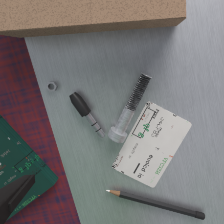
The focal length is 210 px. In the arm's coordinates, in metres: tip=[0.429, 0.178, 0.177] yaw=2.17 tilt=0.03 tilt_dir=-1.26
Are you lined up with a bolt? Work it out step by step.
Bolt: pixel (129, 110)
Going straight down, the gripper lands at: (137, 108)
Gap right in the picture: about -0.008 m
Gap up in the picture: about 0.002 m
Picture right, in the arm's axes = (cos(yaw), sin(yaw)) = (cos(2.17), sin(2.17)) = (-0.564, 0.826)
Picture up, in the arm's axes = (-sin(yaw), cos(yaw)) = (-0.826, -0.564)
Move = gap right * picture right + gap up * picture up = -0.008 * (-0.564, 0.826) + 0.002 * (-0.826, -0.564) = (0.003, -0.008) m
Target = tip + move = (0.429, 0.178) + (0.003, -0.008) = (0.432, 0.170) m
Length of the move = sqrt(0.003^2 + (-0.008)^2) = 0.009 m
Lined up (within 0.02 m)? 0.009 < 0.02, so yes
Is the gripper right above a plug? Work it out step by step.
Plug: pixel (85, 112)
Going straight down, the gripper lands at: (137, 108)
Gap right in the picture: about -0.052 m
Gap up in the picture: about -0.001 m
Picture right, in the arm's axes = (cos(yaw), sin(yaw)) = (cos(2.17), sin(2.17)) = (-0.564, 0.826)
Picture up, in the arm's axes = (-sin(yaw), cos(yaw)) = (-0.826, -0.564)
Move = gap right * picture right + gap up * picture up = -0.052 * (-0.564, 0.826) + (-0.001) * (-0.826, -0.564) = (0.030, -0.042) m
Target = tip + move = (0.429, 0.178) + (0.030, -0.042) = (0.459, 0.136) m
Length of the move = sqrt(0.030^2 + (-0.042)^2) = 0.052 m
Lined up (within 0.02 m)? 0.052 >= 0.02, so no
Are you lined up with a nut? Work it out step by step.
Nut: pixel (49, 86)
Going straight down, the gripper lands at: (137, 108)
Gap right in the picture: about -0.091 m
Gap up in the picture: about 0.023 m
Picture right, in the arm's axes = (cos(yaw), sin(yaw)) = (cos(2.17), sin(2.17)) = (-0.564, 0.826)
Picture up, in the arm's axes = (-sin(yaw), cos(yaw)) = (-0.826, -0.564)
Move = gap right * picture right + gap up * picture up = -0.091 * (-0.564, 0.826) + 0.023 * (-0.826, -0.564) = (0.032, -0.088) m
Target = tip + move = (0.429, 0.178) + (0.032, -0.088) = (0.461, 0.090) m
Length of the move = sqrt(0.032^2 + (-0.088)^2) = 0.094 m
Lined up (within 0.02 m)? 0.094 >= 0.02, so no
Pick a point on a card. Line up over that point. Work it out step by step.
Card: pixel (151, 144)
Going straight down, the gripper lands at: (137, 108)
Gap right in the picture: about 0.015 m
Gap up in the picture: about -0.040 m
Picture right, in the arm's axes = (cos(yaw), sin(yaw)) = (cos(2.17), sin(2.17)) = (-0.564, 0.826)
Picture up, in the arm's axes = (-sin(yaw), cos(yaw)) = (-0.826, -0.564)
Move = gap right * picture right + gap up * picture up = 0.015 * (-0.564, 0.826) + (-0.040) * (-0.826, -0.564) = (0.025, 0.035) m
Target = tip + move = (0.429, 0.178) + (0.025, 0.035) = (0.454, 0.213) m
Length of the move = sqrt(0.025^2 + 0.035^2) = 0.043 m
Already lined up (within 0.02 m)? 0.043 >= 0.02, so no
